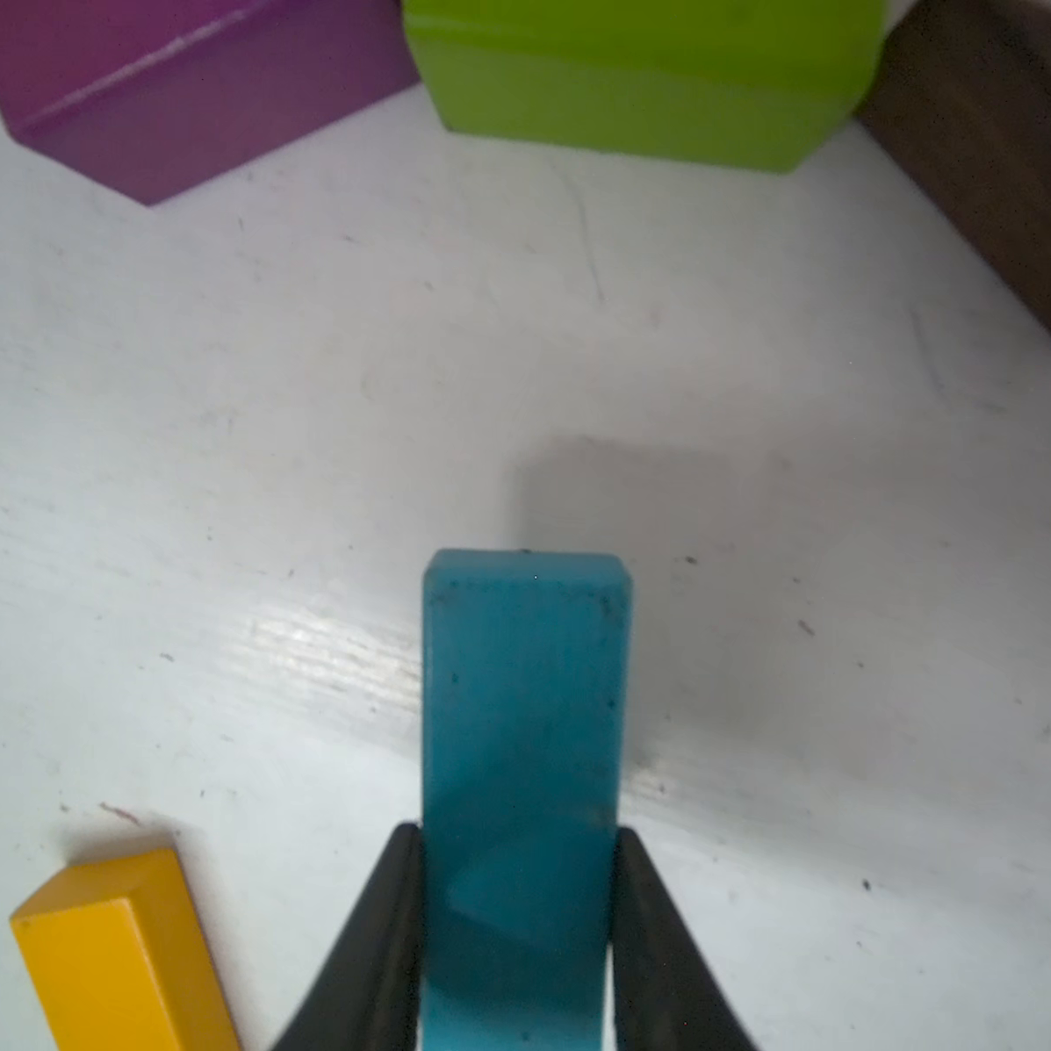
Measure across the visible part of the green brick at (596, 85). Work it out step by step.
Real span ≈ 6.2 cm
Endpoints: (427, 85), (868, 85)
Span in the image = 868 - 427 = 441 px
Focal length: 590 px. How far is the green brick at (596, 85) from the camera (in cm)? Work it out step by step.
Distance = focal length * real span / span in the image = 590 * 6.2 / 441 = 8.3 cm
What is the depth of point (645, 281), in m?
0.105
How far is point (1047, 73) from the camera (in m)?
0.077
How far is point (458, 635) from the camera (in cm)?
7.9
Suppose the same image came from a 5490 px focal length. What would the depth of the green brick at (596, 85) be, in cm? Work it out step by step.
Distance = focal length * real span / span in the image = 5490 * 6.2 / 441 = 77.2 cm
